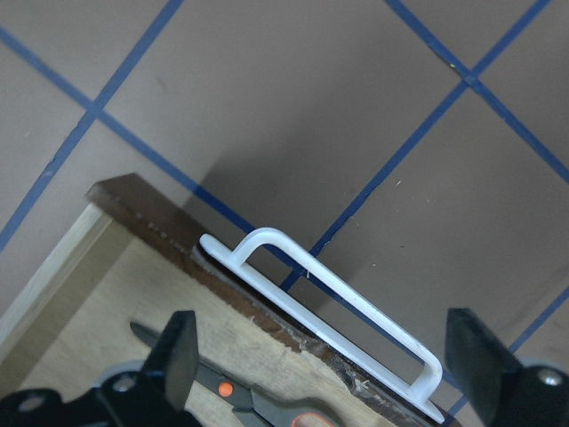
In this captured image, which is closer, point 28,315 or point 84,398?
point 84,398

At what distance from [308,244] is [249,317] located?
0.193 metres

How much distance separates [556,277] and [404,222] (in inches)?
7.15

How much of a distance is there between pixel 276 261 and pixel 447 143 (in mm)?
203

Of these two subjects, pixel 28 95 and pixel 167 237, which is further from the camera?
pixel 28 95

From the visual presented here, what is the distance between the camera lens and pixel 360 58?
0.378 m

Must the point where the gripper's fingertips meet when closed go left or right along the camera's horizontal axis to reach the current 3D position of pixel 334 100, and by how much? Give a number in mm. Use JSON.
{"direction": "right", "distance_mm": 29}

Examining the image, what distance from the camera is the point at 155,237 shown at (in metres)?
0.208

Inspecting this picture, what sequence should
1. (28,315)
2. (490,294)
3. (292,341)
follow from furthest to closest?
(490,294), (28,315), (292,341)

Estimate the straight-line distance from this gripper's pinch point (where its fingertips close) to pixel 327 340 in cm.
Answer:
10.8

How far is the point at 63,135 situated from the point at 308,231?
243mm

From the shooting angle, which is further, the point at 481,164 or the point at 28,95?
the point at 481,164

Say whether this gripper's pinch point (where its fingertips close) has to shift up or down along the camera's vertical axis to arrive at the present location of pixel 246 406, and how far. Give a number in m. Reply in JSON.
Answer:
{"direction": "down", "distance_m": 0.105}

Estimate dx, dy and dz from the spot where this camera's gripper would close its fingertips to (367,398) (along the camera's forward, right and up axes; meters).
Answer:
(0.090, 0.034, -0.073)

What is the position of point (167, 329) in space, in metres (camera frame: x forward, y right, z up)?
(0.128, -0.038, -0.036)

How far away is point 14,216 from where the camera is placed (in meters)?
0.391

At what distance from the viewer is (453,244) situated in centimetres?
42.6

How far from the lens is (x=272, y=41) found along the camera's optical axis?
1.214 feet

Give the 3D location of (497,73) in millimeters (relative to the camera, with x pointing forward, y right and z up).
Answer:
(389, 193, 130)

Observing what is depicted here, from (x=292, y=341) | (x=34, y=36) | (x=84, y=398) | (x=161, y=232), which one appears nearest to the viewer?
(x=84, y=398)

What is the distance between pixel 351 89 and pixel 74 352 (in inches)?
12.24

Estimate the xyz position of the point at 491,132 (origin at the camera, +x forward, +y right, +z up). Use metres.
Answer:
(0.402, 0.194, 0.078)

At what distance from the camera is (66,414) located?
0.314ft

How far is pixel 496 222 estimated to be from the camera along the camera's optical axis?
42.4 centimetres

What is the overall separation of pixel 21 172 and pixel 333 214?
0.967 ft

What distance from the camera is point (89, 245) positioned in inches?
10.19

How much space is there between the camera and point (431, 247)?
16.74 inches
